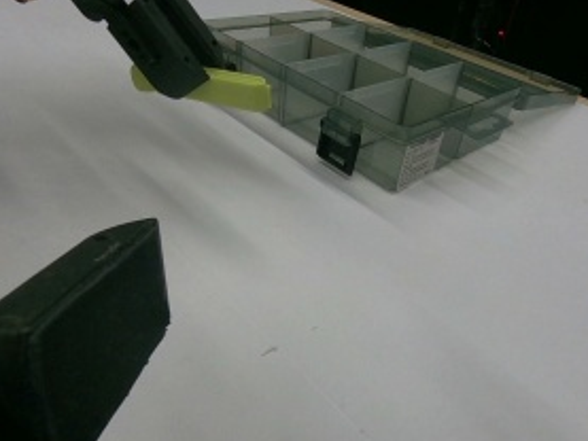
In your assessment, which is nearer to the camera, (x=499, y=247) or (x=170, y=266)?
(x=170, y=266)

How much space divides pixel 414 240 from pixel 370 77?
0.459ft

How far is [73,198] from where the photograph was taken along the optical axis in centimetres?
22.8

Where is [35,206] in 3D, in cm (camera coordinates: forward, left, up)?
(22.2, 11.6, 0.7)

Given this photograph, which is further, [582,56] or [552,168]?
[582,56]

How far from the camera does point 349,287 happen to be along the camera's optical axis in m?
0.19

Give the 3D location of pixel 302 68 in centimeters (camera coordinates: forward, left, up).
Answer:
(28.9, -0.6, 9.6)

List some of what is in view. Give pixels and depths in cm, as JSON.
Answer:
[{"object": "black latch", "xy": [340, 147], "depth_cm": 25.3}]

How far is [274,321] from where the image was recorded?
6.96 inches

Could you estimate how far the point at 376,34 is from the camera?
368mm

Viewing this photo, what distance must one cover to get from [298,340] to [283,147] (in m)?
0.14

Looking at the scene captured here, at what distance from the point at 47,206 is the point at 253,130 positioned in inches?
4.90

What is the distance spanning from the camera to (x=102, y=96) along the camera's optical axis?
12.44 inches

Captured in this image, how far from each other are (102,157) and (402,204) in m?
0.16

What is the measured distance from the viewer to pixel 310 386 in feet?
0.51

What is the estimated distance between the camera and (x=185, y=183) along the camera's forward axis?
0.801 feet

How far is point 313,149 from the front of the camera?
28.3 centimetres

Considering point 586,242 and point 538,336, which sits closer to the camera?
point 538,336
